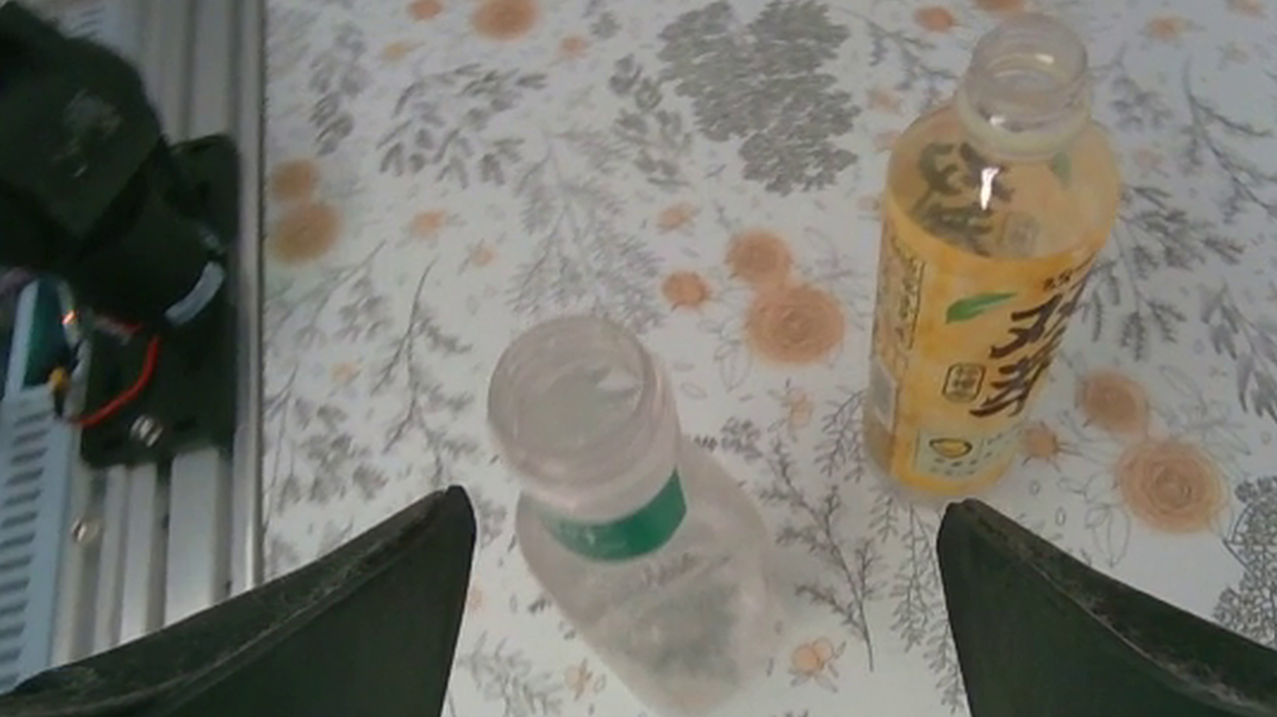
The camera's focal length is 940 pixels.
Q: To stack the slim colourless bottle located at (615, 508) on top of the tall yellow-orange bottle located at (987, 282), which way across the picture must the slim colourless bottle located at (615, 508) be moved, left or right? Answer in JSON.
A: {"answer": "right"}
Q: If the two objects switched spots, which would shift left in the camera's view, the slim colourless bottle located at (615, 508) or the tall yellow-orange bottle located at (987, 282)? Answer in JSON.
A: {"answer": "the tall yellow-orange bottle"}
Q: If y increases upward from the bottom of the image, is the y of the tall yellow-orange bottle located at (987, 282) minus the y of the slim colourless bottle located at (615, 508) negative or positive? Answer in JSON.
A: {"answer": "positive"}
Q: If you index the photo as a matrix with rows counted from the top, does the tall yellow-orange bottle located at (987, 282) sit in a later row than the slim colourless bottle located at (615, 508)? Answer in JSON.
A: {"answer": "no"}
